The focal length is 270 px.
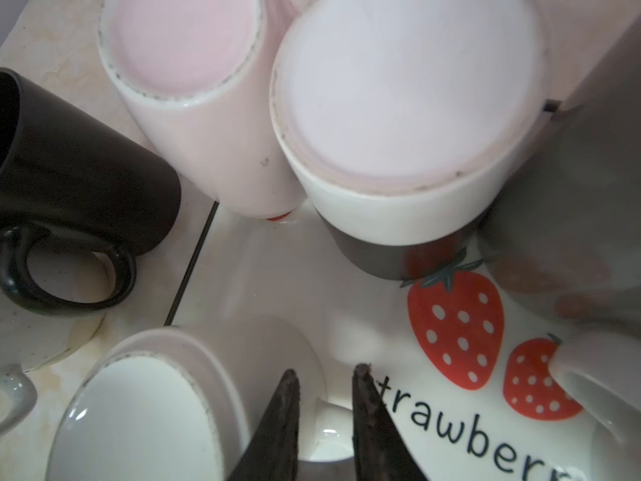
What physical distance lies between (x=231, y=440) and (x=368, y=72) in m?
0.105

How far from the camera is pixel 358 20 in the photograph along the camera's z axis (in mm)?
70

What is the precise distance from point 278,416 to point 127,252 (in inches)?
6.88

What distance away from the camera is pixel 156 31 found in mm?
79

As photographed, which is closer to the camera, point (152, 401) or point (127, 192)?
point (152, 401)

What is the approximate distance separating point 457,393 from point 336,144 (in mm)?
133

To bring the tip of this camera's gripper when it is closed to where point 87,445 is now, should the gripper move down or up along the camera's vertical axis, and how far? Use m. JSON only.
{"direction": "down", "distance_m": 0.018}

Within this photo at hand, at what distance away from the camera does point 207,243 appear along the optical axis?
19.5 centimetres

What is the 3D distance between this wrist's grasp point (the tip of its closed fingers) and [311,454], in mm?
78

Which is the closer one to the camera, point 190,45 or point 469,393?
point 190,45

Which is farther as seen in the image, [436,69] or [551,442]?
[551,442]

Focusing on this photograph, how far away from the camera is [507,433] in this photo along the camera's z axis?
12.8 centimetres

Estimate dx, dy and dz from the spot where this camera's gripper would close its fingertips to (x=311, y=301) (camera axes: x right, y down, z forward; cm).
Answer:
(-0.6, -1.2, 6.9)

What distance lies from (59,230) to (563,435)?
0.270 m

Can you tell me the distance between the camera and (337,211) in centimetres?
7.7

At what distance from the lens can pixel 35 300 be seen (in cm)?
13.8

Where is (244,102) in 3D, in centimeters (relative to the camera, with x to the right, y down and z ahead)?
(-2.3, -4.0, 8.2)

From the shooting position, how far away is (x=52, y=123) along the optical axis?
0.134 meters

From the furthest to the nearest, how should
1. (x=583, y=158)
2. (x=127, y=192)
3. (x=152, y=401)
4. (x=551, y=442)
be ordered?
(x=127, y=192)
(x=551, y=442)
(x=152, y=401)
(x=583, y=158)

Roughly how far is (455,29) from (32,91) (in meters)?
0.189

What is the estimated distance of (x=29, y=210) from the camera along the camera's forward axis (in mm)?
135

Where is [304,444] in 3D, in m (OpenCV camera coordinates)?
(-0.008, 0.094, 0.137)

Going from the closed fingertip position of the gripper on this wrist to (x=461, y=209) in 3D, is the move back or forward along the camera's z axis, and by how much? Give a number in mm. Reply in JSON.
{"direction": "back", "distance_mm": 27}

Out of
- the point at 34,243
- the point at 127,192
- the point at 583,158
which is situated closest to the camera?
the point at 583,158

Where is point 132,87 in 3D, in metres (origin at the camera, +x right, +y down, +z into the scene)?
(-0.055, -0.042, 0.078)

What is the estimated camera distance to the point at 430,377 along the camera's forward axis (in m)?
0.141

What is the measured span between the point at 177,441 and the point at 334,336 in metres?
0.089
